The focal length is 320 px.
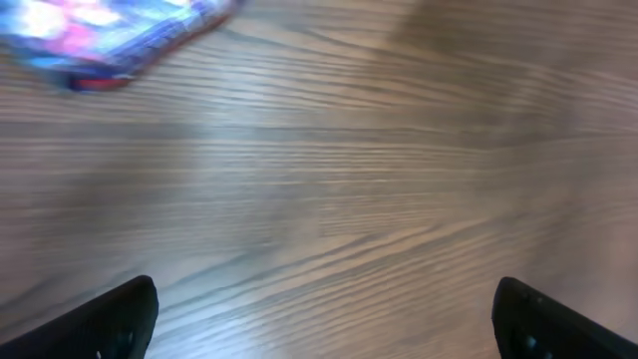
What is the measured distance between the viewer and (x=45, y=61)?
0.139m

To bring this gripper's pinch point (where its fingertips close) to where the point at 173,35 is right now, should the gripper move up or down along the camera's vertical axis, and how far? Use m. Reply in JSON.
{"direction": "up", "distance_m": 0.107}

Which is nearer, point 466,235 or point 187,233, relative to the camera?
point 187,233

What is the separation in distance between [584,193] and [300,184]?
38.9cm

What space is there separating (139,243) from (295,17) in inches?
7.50

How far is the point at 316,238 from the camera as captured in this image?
263mm

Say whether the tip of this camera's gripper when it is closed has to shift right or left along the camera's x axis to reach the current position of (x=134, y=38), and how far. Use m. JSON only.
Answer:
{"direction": "left", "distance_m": 0.085}

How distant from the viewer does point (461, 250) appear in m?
0.333

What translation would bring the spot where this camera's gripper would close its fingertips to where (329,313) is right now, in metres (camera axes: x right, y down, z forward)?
(0.009, 0.080, 0.181)

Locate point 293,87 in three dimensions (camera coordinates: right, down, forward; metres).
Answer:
(-0.020, -0.069, 0.241)

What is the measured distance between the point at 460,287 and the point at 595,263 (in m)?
0.252

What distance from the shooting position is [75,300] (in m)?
0.200

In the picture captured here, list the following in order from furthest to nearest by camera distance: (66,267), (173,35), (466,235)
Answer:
(466,235)
(66,267)
(173,35)

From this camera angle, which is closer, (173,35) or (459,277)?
(173,35)

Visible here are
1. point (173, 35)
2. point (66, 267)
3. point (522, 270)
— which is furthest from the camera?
point (522, 270)

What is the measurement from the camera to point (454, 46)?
0.976 ft

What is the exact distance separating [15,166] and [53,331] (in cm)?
17.4

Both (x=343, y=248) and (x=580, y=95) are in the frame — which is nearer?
(x=343, y=248)

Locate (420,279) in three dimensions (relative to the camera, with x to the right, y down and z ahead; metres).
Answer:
(0.097, 0.097, 0.314)

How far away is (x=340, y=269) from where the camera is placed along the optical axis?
0.905 ft

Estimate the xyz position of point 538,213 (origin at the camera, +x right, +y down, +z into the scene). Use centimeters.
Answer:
(25.7, 3.9, 37.8)

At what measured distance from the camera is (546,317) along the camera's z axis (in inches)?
2.74

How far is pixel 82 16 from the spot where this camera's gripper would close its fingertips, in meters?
0.151

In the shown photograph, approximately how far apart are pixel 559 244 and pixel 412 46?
0.320 m

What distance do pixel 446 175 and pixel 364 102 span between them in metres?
0.113

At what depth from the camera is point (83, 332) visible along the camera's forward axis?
0.063 m

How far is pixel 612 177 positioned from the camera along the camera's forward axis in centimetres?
43.3
